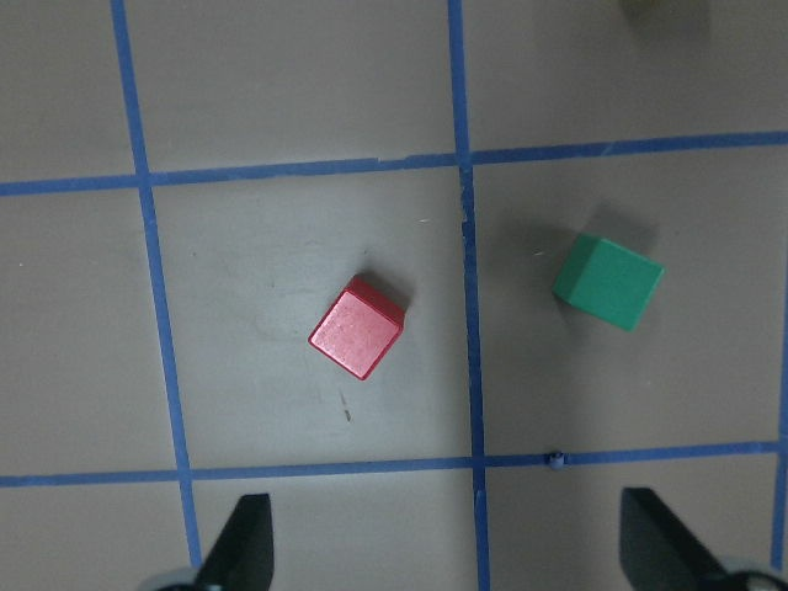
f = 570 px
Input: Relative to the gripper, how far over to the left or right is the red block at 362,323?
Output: left 3.8 centimeters
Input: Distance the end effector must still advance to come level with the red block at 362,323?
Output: approx. 23.0 centimeters
